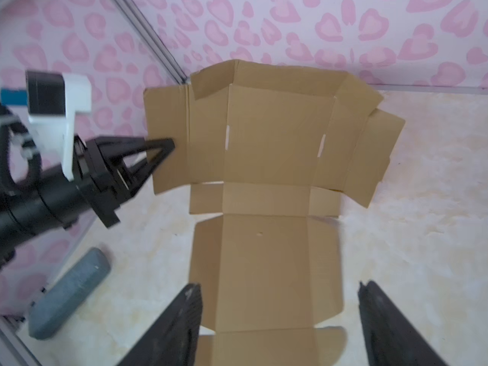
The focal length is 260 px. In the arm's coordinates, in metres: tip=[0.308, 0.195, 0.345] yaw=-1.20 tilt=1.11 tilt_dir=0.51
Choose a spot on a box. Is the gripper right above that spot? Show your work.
Box: at (284, 137)
Going straight down, the gripper lands at: (344, 333)
Gap right in the picture ≈ -0.039 m
Gap up in the picture ≈ 0.217 m
Picture right, in the arm's axes = (cos(yaw), sin(yaw)) = (cos(-1.20), sin(-1.20)) = (0.362, -0.932)
Picture up, in the arm's axes = (-sin(yaw), cos(yaw)) = (0.932, 0.362)
Move = gap right * picture right + gap up * picture up = -0.039 * (0.362, -0.932) + 0.217 * (0.932, 0.362) = (0.188, 0.115) m
Target = tip + move = (0.308, 0.195) + (0.188, 0.115) = (0.496, 0.310) m
Distance to move = sqrt(0.188^2 + 0.115^2) = 0.220 m
Lined up (within 0.02 m)? 0.220 >= 0.02, so no
